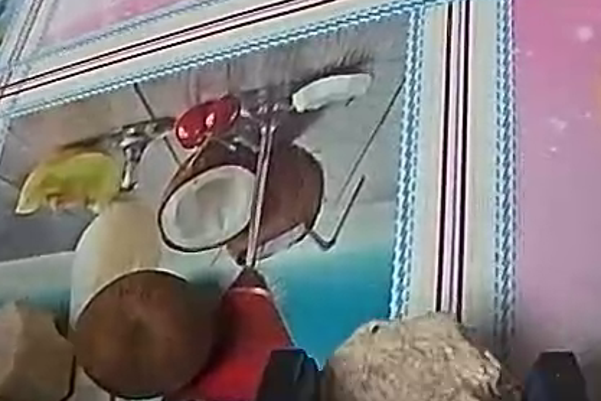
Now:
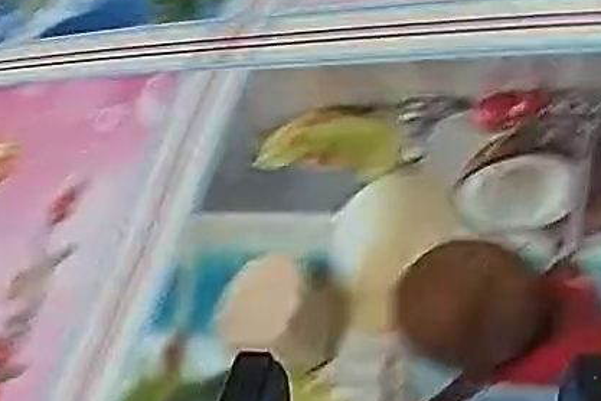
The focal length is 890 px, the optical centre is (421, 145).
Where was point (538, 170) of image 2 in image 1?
[226, 181]
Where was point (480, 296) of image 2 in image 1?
[134, 330]
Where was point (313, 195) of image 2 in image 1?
[58, 234]
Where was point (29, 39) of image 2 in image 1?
out of view
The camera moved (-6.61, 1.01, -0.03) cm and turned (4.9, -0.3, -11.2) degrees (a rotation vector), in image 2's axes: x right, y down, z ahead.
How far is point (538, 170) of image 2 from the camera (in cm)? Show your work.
Match in image 1: (226, 181)
Lens distortion: small
With the camera's turn undone = (226, 181) rotated by (-4.9, 0.3, 11.2) degrees = (219, 219)
Parallax in x = 219 − 538 = -319 px
Pixels from centre = 219 − 421 = -202 px
Depth = (focal length × move right − pixels from centre × move ahead) / parallax = (890 × (-6.61) − (-202) × (-0.03)) / (-319) = (-5882.9 − 6.06) / (-319) = -5888.96 / (-319) = 18.5 cm
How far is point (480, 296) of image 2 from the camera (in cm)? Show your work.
Match in image 1: (134, 330)
Lens distortion: too large to triangulate
Depth by eye ≈ 14.6 cm
